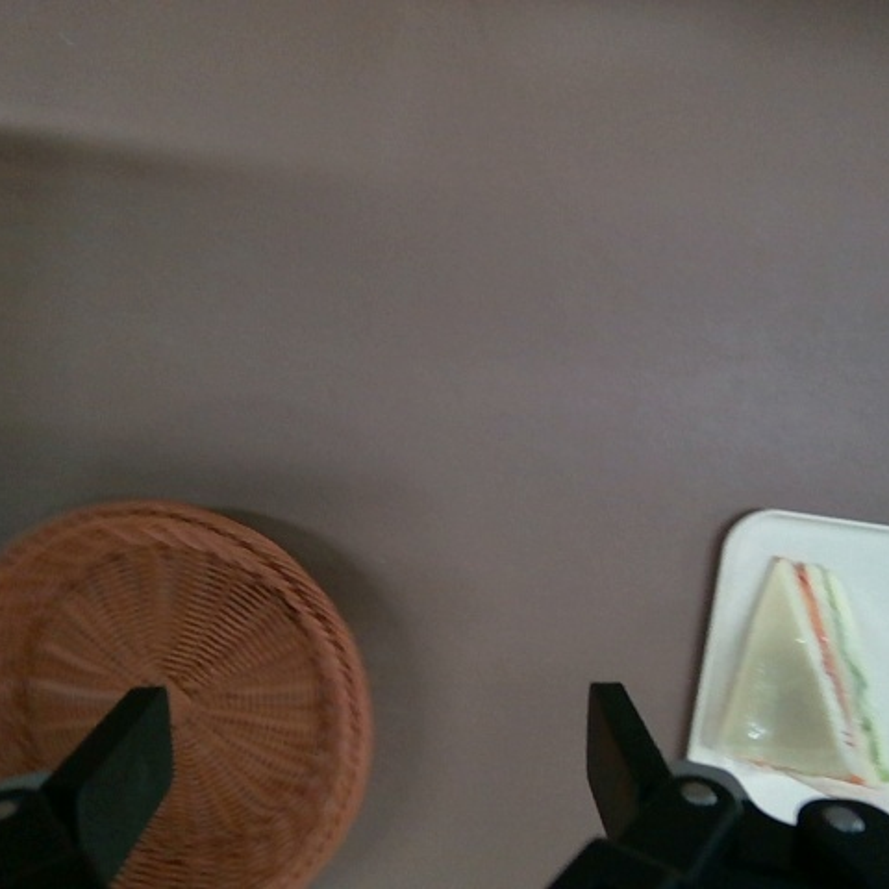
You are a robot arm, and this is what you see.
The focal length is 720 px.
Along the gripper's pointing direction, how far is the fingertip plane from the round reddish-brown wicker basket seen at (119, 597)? About 327 mm along the axis.
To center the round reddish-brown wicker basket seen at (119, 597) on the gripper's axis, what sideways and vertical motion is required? It's 233 mm to the left and 103 mm down.
